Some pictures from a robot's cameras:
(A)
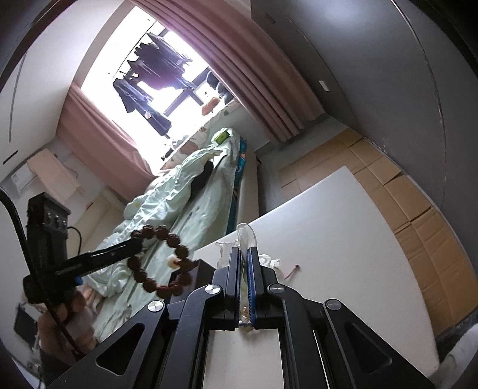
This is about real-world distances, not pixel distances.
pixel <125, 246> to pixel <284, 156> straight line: 149.3 cm
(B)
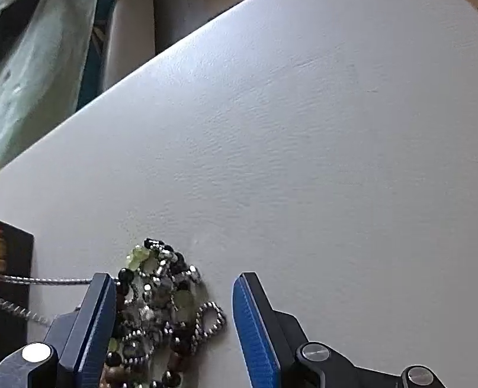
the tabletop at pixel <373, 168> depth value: 13.0 cm
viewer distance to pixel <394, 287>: 10.9 cm
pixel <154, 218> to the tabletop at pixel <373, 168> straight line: 10.7 cm
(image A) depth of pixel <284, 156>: 150.0 cm
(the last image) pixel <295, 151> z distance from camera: 15.2 cm
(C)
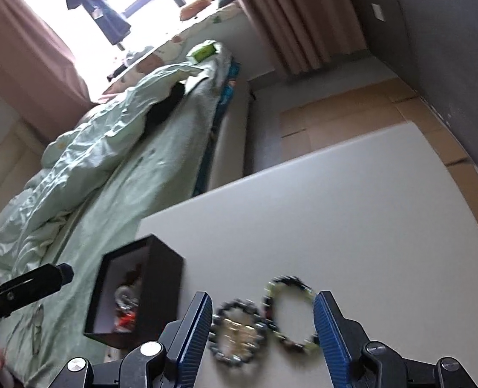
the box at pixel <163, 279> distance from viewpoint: 26.1 cm
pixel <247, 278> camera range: 24.1 cm
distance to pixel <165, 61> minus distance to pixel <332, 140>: 57.4 cm
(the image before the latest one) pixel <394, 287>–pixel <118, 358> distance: 11.6 cm
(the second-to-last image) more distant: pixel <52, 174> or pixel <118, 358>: pixel <52, 174>
